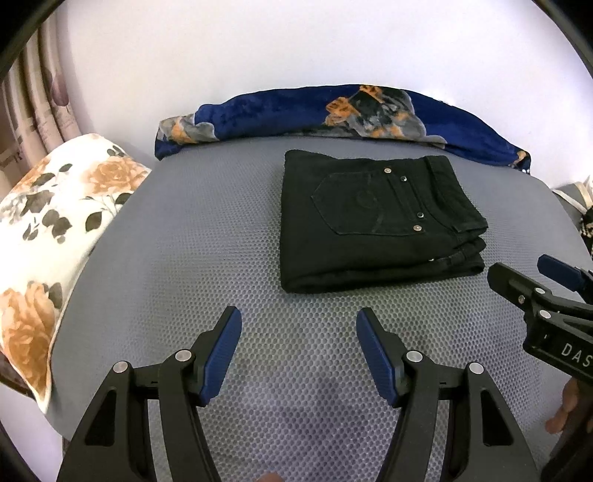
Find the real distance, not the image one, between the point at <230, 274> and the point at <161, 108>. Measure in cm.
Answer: 60.9 cm
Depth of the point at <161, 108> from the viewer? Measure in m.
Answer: 0.492 m
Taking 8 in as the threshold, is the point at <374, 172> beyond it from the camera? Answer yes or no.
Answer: yes
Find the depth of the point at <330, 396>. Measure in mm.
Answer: 164 mm
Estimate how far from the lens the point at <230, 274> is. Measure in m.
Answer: 0.247 m
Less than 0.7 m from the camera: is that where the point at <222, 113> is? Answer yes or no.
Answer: yes
